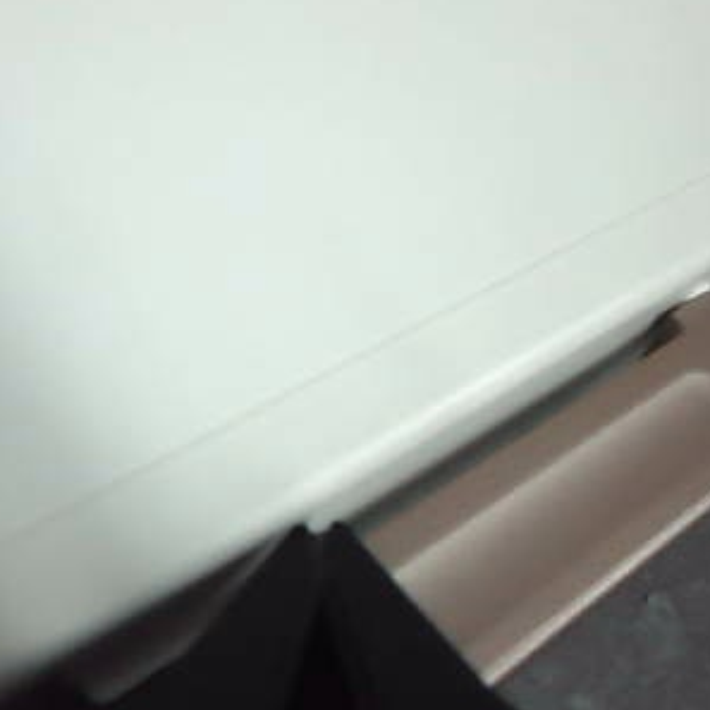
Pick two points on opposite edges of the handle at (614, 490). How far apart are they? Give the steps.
True size ≈ 2.3 cm
Endpoints: (553, 414), (660, 546)
Size in the image = √((660 − 553)² + (546 − 414)²) = 170 px
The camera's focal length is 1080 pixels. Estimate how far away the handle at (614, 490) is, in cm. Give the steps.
Depth = focal length × true size ÷ size in the image = 1080 × 2.3 ÷ 170 = 14.6 cm
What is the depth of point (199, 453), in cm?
12.3
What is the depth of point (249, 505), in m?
0.120
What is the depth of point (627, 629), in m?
0.358
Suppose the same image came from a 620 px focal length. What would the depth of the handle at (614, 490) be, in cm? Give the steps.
Depth = focal length × true size ÷ size in the image = 620 × 2.3 ÷ 170 = 8.4 cm
